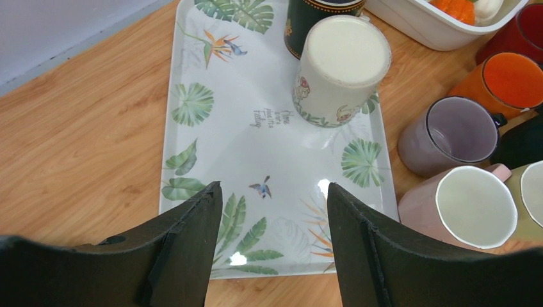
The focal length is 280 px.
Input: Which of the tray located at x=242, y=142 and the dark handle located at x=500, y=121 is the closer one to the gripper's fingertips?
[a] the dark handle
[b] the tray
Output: [b]
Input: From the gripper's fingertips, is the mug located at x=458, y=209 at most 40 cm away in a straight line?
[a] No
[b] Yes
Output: [b]
